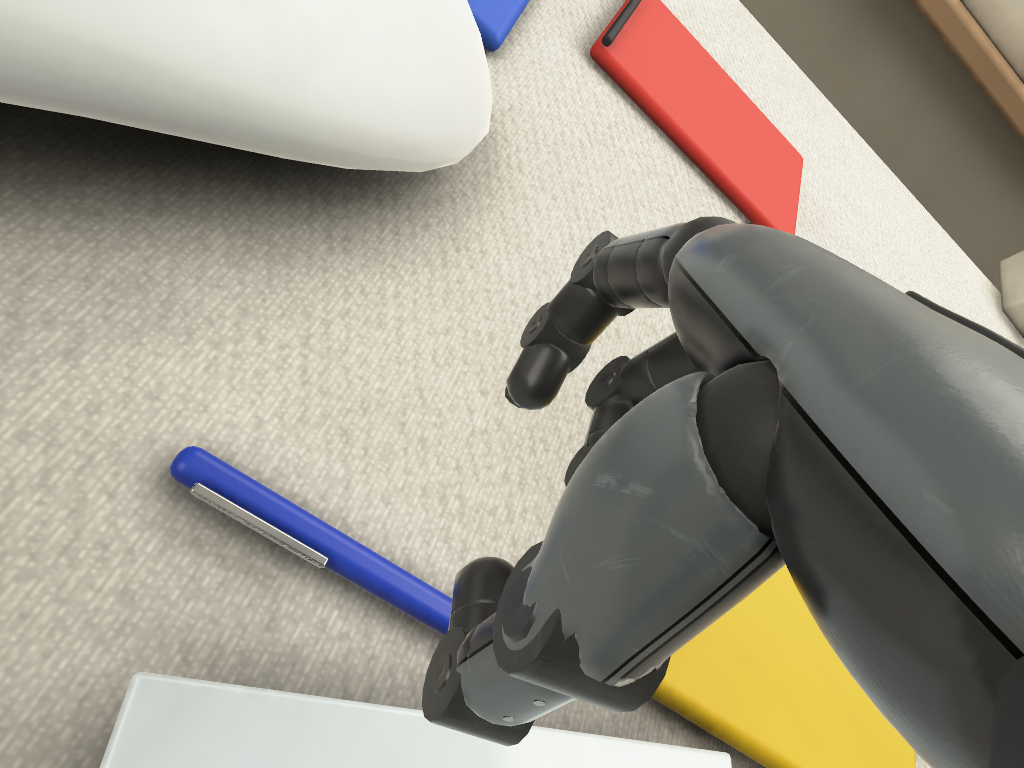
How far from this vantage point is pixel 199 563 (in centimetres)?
20.8

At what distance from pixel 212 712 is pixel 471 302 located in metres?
0.21

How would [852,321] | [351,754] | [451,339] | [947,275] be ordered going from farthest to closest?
1. [947,275]
2. [451,339]
3. [351,754]
4. [852,321]

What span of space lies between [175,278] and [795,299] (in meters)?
0.23

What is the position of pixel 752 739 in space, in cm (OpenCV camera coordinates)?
(11.1, 16.5, 29.7)

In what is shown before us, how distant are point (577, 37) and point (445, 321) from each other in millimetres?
322

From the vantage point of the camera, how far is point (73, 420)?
0.20 metres

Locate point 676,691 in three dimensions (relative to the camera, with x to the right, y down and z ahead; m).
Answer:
(0.072, 0.136, 0.283)

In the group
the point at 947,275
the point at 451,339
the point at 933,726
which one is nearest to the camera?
the point at 933,726

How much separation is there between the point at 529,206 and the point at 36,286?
250mm

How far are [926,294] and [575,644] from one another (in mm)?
820

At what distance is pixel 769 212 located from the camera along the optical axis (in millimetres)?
548

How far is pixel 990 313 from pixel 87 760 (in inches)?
41.88

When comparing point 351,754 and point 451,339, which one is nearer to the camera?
point 351,754

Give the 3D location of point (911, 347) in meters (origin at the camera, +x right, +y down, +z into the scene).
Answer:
(0.044, -0.004, 0.071)

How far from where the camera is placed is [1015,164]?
120.0 centimetres

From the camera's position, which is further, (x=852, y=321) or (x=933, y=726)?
(x=852, y=321)

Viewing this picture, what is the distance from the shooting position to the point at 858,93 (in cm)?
119.4

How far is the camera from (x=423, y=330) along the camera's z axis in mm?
299

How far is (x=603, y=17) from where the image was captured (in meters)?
0.55

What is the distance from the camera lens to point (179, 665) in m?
0.19

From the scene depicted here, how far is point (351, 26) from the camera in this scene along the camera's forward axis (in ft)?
0.76

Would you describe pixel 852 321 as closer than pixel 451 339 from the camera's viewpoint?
Yes
